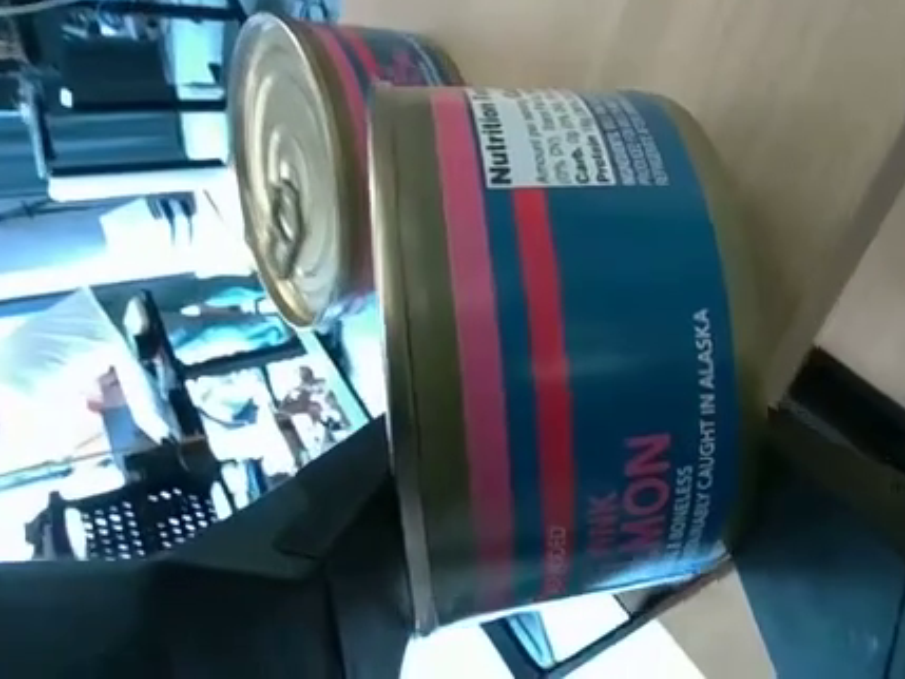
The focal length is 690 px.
Q: width check, the can at pixel <564, 264> vs 0.79 inches: is it wider
(a) Yes
(b) No
A: (a)
Q: What is the depth value of the can at pixel <564, 264>?
(a) 10.7 inches
(b) 5.7 inches
(c) 3.0 inches
(d) 20.1 inches
A: (c)
